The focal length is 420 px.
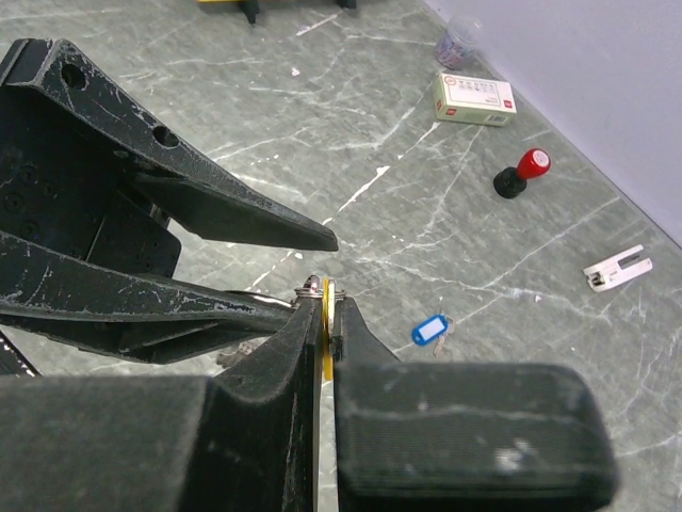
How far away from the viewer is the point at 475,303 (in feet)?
1.692

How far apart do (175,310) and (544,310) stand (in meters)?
0.507

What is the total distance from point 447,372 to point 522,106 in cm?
71.4

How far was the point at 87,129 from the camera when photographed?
0.452 feet

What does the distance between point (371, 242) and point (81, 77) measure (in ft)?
1.278

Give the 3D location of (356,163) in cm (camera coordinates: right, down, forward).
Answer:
(1.0, -11.4, 53.6)

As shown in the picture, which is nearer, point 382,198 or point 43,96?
point 43,96

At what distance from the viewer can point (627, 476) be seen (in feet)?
1.621

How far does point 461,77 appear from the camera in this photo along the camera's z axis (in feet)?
1.936

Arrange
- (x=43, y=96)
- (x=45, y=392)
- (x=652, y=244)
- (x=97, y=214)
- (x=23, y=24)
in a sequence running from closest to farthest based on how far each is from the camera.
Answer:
(x=45, y=392) → (x=43, y=96) → (x=97, y=214) → (x=23, y=24) → (x=652, y=244)

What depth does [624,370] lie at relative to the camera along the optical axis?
544mm

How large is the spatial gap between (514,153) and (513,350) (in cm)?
29.1

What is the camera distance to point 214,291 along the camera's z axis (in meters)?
0.162

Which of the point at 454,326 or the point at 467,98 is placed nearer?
the point at 454,326

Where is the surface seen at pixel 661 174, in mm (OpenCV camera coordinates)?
(461, -116, 612)

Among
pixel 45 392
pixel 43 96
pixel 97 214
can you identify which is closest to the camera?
pixel 45 392

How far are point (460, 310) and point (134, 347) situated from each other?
405mm

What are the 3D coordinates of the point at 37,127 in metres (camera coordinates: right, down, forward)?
(-0.099, -0.040, 0.132)

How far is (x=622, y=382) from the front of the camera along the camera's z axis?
1.762 ft

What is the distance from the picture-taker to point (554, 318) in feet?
1.774

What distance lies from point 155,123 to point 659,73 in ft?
2.083

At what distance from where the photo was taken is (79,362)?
0.382 m

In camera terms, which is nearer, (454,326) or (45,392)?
(45,392)
